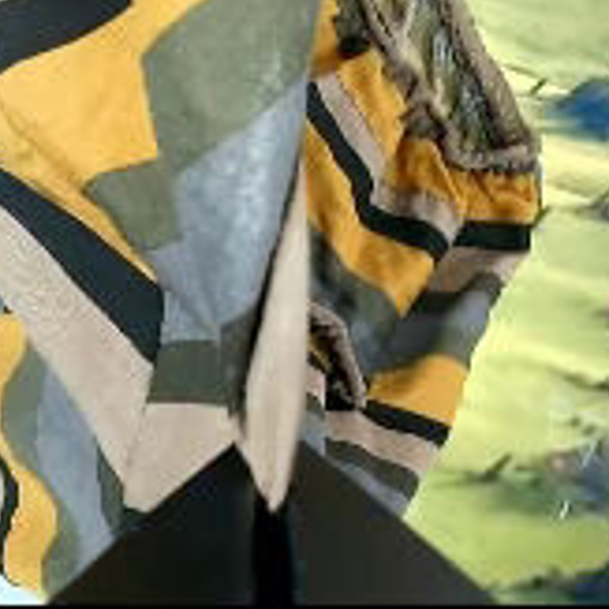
* **point <506, 35> depth:** 46 centimeters
* **point <599, 498> distance from point <506, 35>:** 25 centimeters
* **distance from point <588, 166> to point <196, 551>:** 42 centimeters
* **point <196, 551> camera distance:** 11 centimeters
* **depth at point <121, 547>:** 11 centimeters
* **point <599, 472> depth value:** 48 centimeters
